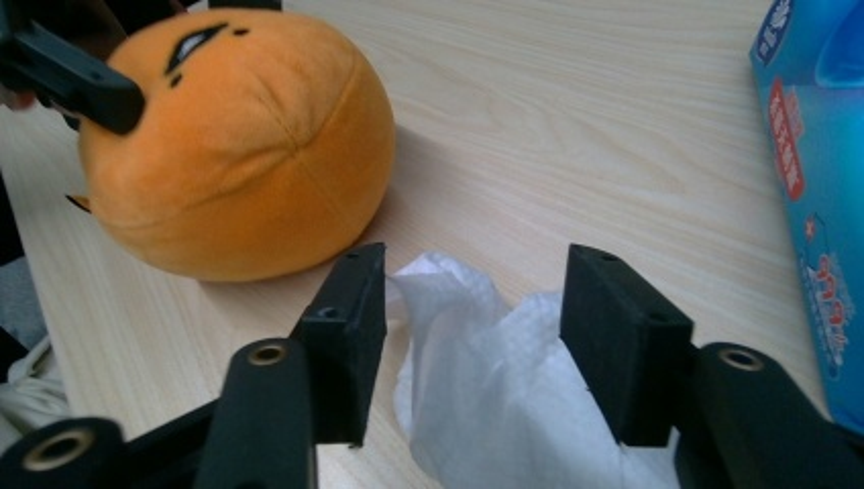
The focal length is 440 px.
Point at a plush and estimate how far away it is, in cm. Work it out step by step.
Position in the image: (239, 188)
Edges: (80, 144), (394, 144)
Size in pixels = 394 - 80 = 314 px
True size ~ 11.5 cm
Depth = focal length * true size / size in pixels = 440 * 11.5 / 314 = 16.1 cm
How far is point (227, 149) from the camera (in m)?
0.14
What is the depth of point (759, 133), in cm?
19.1
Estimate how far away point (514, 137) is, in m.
0.23
